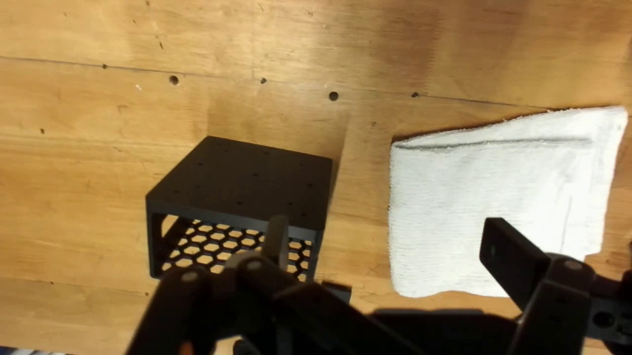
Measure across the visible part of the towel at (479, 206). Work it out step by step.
True span ≈ 22.1 cm
Opposite edges: (389, 213), (607, 198)
Span in pixels = √((607 - 389)² + (213 - 198)²) = 219 px
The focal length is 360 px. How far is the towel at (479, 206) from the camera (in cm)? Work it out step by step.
Distance = focal length × true span / span in pixels = 360 × 22.1 / 219 = 36.3 cm
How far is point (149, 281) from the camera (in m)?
0.486
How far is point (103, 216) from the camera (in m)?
0.443
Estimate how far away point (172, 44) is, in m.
0.344
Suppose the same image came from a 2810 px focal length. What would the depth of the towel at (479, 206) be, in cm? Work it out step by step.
Distance = focal length × true span / span in pixels = 2810 × 22.1 / 219 = 283.6 cm
